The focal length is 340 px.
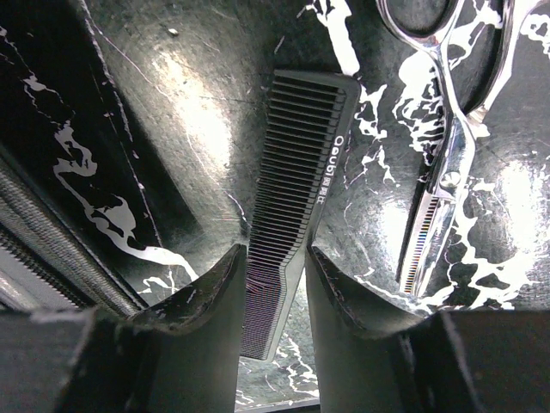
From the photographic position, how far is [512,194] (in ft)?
0.44

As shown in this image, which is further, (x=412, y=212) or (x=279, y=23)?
(x=412, y=212)

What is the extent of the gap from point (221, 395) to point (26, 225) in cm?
7.4

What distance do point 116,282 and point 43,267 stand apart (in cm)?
2.2

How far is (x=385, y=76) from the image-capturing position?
108 millimetres

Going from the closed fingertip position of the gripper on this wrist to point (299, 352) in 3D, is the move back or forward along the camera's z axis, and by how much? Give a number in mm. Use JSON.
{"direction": "forward", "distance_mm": 66}

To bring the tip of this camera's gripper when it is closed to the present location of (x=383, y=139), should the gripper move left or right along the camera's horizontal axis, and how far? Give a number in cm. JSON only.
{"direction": "right", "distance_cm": 4.0}

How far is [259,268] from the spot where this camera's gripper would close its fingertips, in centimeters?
1.9

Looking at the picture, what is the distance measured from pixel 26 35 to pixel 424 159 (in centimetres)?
14.0

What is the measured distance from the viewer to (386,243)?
15.3 centimetres

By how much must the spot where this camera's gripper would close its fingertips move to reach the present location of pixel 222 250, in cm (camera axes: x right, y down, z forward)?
(-2.5, 0.0, 1.2)

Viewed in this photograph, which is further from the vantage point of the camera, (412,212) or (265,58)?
(412,212)

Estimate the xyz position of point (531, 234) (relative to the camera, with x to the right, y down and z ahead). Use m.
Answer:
(0.111, 0.011, 0.146)

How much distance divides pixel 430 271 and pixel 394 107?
0.271 ft

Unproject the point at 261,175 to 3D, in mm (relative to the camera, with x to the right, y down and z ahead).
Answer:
(-7, -14, 133)

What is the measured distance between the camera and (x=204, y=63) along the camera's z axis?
0.354ft

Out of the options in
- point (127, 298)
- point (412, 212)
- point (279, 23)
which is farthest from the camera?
point (412, 212)

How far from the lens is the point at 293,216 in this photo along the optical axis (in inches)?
5.64

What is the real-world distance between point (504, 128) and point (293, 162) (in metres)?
0.07

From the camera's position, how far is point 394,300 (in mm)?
179

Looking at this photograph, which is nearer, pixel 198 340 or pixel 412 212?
pixel 198 340

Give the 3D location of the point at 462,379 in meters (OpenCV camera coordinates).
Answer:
(0.017, 0.015, 0.030)

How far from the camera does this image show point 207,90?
0.11 meters

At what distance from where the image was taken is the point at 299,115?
0.382ft

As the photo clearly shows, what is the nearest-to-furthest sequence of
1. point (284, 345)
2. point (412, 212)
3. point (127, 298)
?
point (127, 298) → point (412, 212) → point (284, 345)

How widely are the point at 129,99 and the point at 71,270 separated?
0.06 meters

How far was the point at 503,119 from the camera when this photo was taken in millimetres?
115
